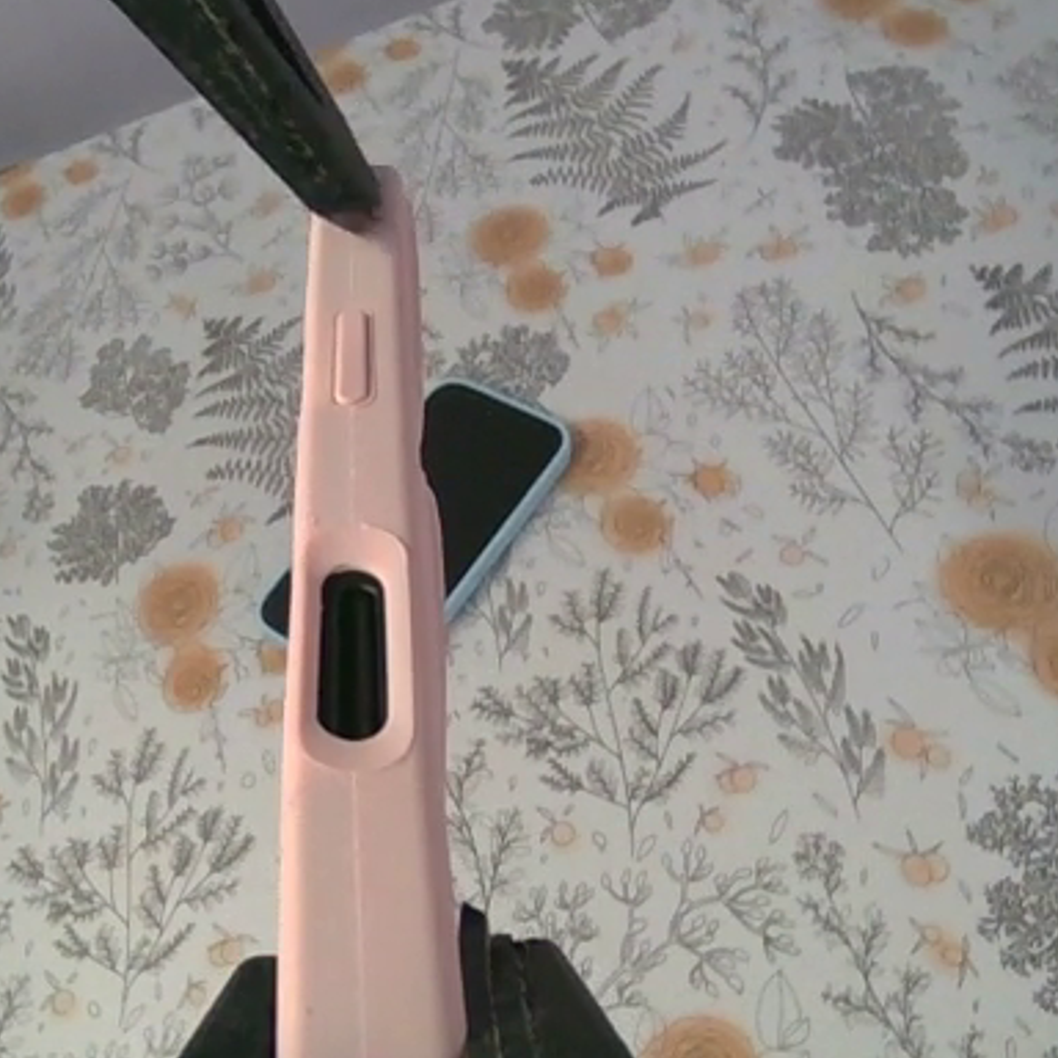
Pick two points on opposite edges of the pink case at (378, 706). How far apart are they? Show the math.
Real span ≈ 1.2 cm
Edge pixels: (287, 706), (444, 706)
Apparent span = 444 - 287 = 157 px
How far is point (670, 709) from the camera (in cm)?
46.0
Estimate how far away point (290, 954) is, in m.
0.08
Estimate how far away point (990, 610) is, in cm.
45.0
